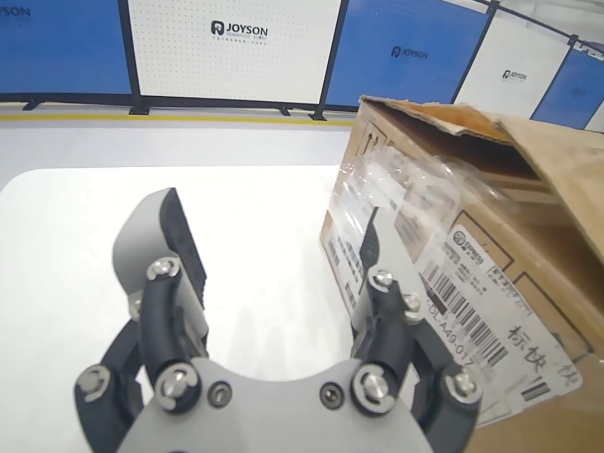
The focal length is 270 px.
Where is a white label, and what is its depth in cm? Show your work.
Pixel: (491, 331)
Edge pixels: (448, 234), (531, 405)
Size in the image = √((531 - 448)² + (405 - 234)²) = 190 px
True size ≈ 7.8 cm
Distance = focal length × true size / size in the image = 270 × 7.8 / 190 = 11.1 cm
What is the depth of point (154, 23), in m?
1.704
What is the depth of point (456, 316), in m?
0.132
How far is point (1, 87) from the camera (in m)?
1.681
